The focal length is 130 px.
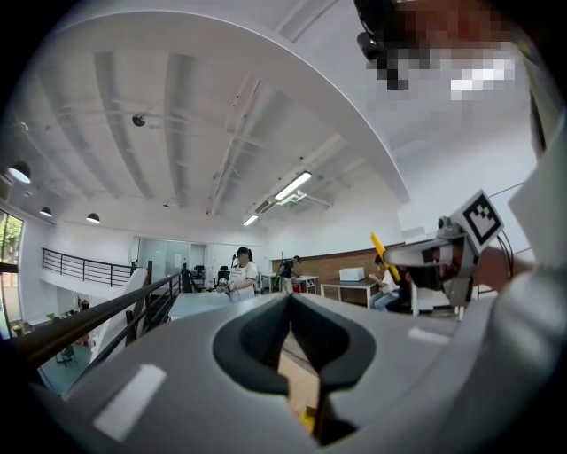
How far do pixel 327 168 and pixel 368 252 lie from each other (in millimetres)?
2146

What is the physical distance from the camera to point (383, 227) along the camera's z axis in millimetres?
2580

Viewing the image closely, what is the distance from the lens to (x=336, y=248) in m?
3.489

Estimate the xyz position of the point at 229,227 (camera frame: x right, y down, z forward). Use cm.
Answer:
(-247.7, 3.5, 547.9)

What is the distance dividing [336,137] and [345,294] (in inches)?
143.20

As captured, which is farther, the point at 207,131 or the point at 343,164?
the point at 343,164

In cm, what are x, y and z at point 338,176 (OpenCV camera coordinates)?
(125.9, -122.2, 298.7)

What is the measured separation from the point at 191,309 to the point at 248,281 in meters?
0.821

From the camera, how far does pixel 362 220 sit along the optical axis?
2975 mm

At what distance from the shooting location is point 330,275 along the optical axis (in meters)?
3.558

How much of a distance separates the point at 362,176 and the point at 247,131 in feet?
9.180

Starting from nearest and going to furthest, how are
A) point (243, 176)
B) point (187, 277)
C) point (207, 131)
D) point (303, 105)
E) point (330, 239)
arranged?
point (303, 105)
point (207, 131)
point (187, 277)
point (243, 176)
point (330, 239)

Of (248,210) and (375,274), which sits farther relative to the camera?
(248,210)

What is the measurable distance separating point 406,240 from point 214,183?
470.2 centimetres

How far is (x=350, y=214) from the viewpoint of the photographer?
3242mm

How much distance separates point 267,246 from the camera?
6164 millimetres

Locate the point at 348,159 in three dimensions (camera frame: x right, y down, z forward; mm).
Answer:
(1299, -1417, 2483)

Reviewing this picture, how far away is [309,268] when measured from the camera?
4.185 metres

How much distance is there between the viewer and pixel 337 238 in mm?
3472

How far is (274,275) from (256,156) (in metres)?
4.278

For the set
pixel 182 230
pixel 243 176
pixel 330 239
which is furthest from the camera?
pixel 182 230

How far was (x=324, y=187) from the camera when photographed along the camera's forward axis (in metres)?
3.506
